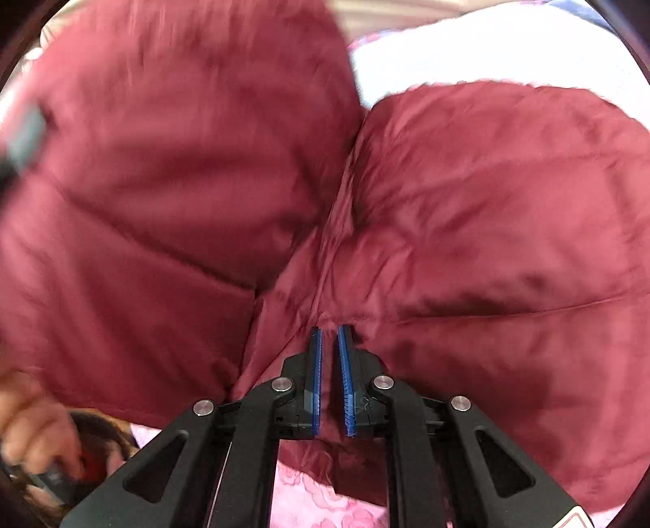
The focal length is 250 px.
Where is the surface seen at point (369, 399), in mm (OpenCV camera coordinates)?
(14, 39, 76)

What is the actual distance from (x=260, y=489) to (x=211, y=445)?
2.4 cm

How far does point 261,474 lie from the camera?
0.045 meters

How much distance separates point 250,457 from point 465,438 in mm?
57

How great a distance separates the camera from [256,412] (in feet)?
0.216

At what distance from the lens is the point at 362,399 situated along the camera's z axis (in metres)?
0.076

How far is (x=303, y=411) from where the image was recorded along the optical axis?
0.072 metres

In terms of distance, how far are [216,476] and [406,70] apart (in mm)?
450

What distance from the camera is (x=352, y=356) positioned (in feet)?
0.320

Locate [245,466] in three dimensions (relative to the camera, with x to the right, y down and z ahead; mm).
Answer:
(-19, 45, 47)

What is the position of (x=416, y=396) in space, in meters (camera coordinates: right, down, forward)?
(0.029, 0.037, 0.071)

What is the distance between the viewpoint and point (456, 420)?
6.0cm

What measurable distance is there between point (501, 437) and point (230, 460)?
0.073 m

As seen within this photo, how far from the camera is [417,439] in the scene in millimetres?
54

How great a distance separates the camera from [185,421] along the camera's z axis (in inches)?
2.33

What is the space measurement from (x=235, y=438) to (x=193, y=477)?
1.7 centimetres

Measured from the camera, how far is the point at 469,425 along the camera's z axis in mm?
57

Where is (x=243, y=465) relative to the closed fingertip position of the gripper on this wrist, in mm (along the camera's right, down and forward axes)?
(-21, 8, -82)

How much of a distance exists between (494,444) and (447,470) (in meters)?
0.017
